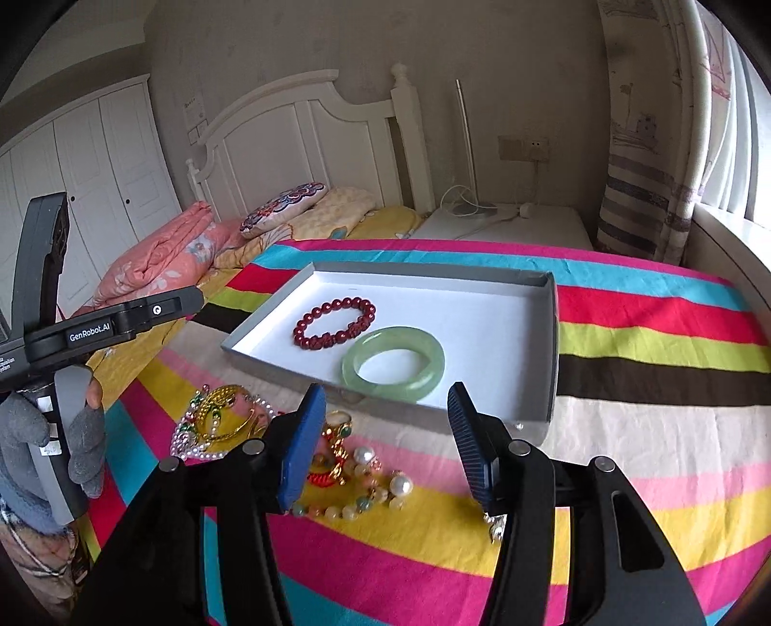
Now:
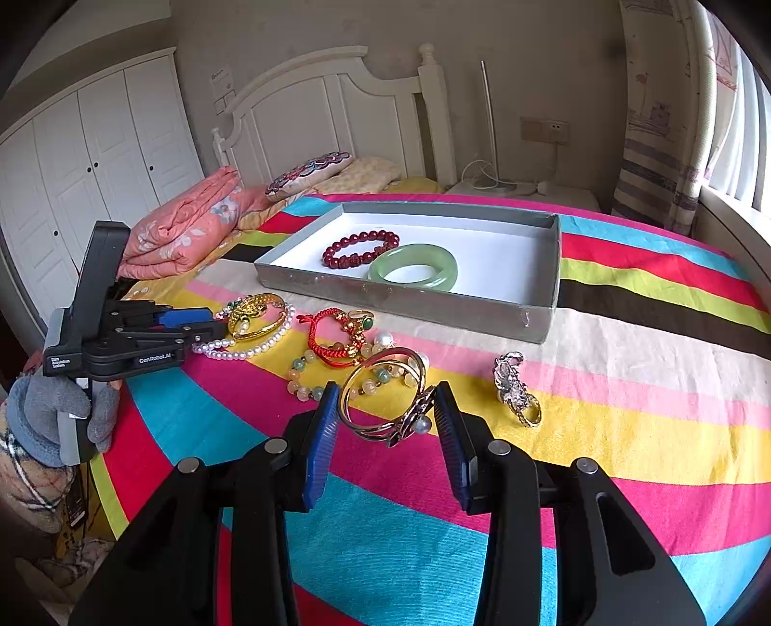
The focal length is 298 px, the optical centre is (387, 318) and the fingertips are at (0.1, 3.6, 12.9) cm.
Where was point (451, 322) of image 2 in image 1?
[437, 429]
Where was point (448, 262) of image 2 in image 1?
[433, 349]
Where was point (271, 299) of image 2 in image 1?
[240, 390]
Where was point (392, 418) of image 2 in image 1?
[378, 543]
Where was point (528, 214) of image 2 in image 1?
[518, 273]
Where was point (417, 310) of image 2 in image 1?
[399, 416]
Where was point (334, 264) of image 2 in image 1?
[305, 345]
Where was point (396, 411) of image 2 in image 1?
[382, 535]
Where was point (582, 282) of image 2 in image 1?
[580, 355]
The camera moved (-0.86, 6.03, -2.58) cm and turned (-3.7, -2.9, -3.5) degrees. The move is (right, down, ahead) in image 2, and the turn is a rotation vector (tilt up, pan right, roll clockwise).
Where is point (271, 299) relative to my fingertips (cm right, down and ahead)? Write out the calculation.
Same point in image 1: (240, 390)
Lens distortion: too large to triangulate
Depth by eye ≈ 27.7 cm
Right of the camera ≈ -11.5 cm
Down from the camera ≈ -1.9 cm
Offset = (right, down, depth) - fingertips = (-11.5, -1.9, 27.7) - (0.1, 3.6, 12.9) = (-11.6, -5.5, 14.8) cm
Between the fingers? no
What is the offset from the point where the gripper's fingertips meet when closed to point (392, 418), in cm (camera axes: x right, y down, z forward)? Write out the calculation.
Same point in image 1: (378, 543)
Lens distortion: too large to triangulate
Depth by eye ≈ 16.5 cm
Right of the camera ≈ 0.3 cm
Down from the camera ≈ 5.8 cm
Offset = (right, down, depth) - fingertips = (0.3, 5.8, 16.5) - (0.1, 3.6, 12.9) = (0.2, 2.2, 3.6) cm
Between the fingers? no
